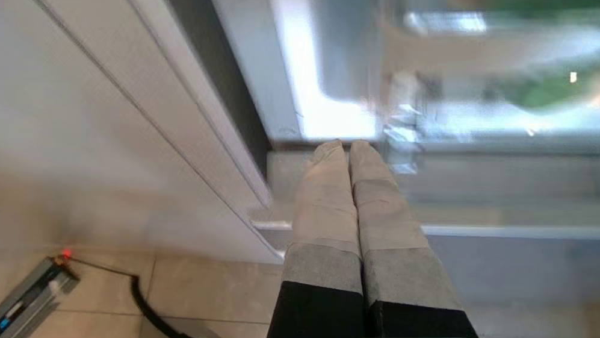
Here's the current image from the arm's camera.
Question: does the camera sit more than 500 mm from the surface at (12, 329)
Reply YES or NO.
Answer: YES

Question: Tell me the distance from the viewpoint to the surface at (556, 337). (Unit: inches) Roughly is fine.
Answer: 35 in

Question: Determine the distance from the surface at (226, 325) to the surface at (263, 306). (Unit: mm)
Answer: 100 mm

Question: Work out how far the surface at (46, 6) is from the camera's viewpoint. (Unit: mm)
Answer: 202 mm

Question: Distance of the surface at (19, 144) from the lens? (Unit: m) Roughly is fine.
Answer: 0.36 m

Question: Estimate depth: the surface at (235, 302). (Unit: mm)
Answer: 975 mm

